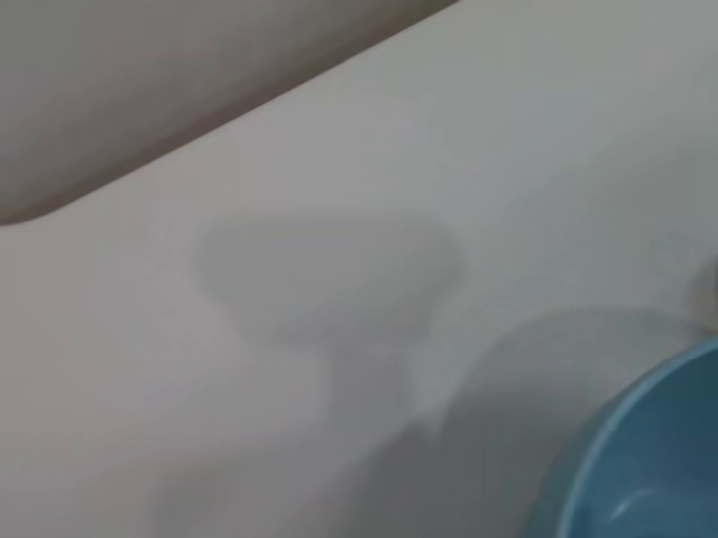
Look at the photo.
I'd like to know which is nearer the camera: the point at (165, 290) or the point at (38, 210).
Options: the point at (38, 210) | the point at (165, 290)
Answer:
the point at (165, 290)
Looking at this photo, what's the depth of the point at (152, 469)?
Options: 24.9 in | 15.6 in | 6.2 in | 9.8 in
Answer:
9.8 in
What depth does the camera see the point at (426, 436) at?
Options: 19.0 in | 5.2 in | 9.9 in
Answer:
9.9 in
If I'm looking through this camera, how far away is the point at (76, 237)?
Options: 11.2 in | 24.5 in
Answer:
11.2 in
